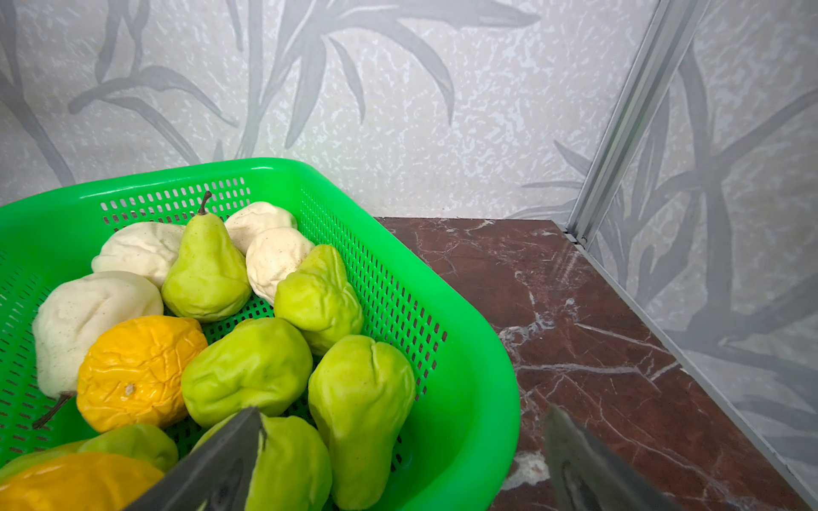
Input: Is the gripper lined up with the pear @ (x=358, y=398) to within 2 centimetres?
Output: No.
Input: Is the gripper lined up with the green basket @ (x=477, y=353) to within 3 centimetres?
Output: No.
Input: How far must you still advance to be level with the pear?
Output: 3.9 centimetres.
Input: How far ahead, along the approach direction, is the green basket from the gripper fingers?
Output: 4.5 centimetres.
